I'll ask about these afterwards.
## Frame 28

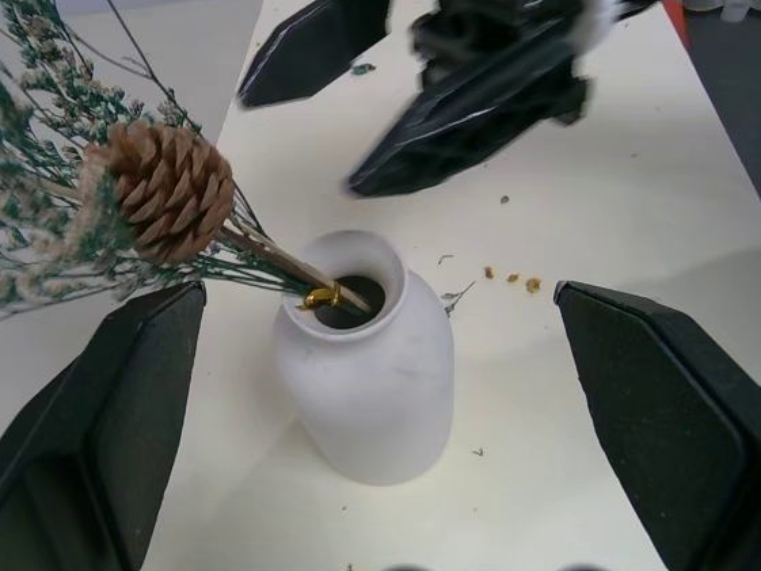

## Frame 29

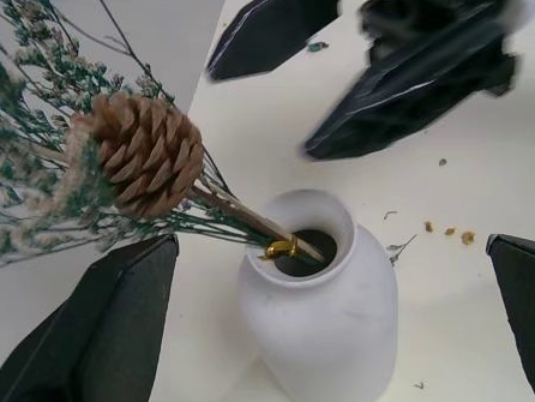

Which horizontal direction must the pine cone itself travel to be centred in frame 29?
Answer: right
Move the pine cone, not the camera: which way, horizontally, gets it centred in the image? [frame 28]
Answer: right
